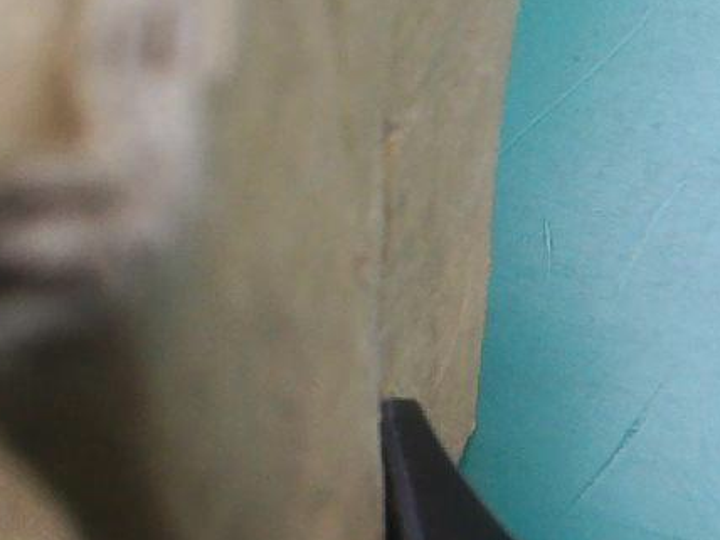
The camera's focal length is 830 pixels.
How far is the surface at <709, 56> from me, looking through this camera, in millimetres?
~221 mm.

How much distance lies between the surface at <618, 434> and the surface at <626, 345>, point to point, in millimetres?
~22 mm.

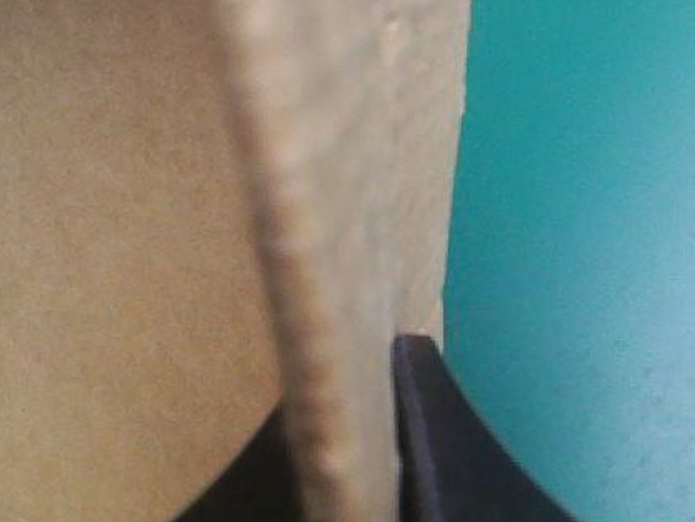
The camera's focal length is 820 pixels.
How far is the smooth teal-green cover @ <664, 150> from me, looking through this camera, in millimetres?
~338 mm.

How much distance lies between the smooth teal-green cover @ <664, 150> and the surface at <567, 237>, point to point, in millimetres?
~55 mm.

